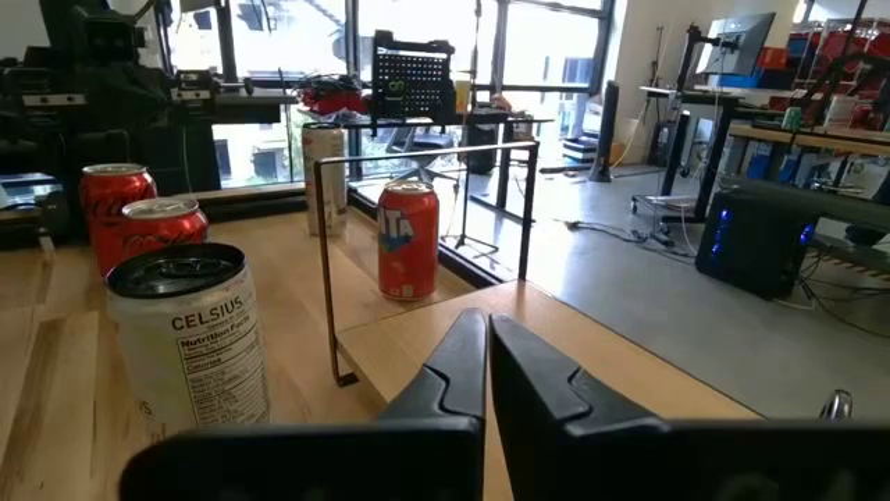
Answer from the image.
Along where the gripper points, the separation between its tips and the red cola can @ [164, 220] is 9.5 in.
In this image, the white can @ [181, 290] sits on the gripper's left.
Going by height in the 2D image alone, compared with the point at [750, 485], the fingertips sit higher.
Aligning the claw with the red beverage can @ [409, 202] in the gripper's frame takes 2.2 in left and 2.2 in down.
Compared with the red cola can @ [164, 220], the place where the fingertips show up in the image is lower.
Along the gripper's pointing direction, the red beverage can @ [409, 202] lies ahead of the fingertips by 13.6 in.
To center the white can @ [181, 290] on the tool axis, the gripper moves 4.7 in left and 0.8 in down.
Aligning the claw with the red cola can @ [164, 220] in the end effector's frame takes 9.4 in left and 1.8 in down.
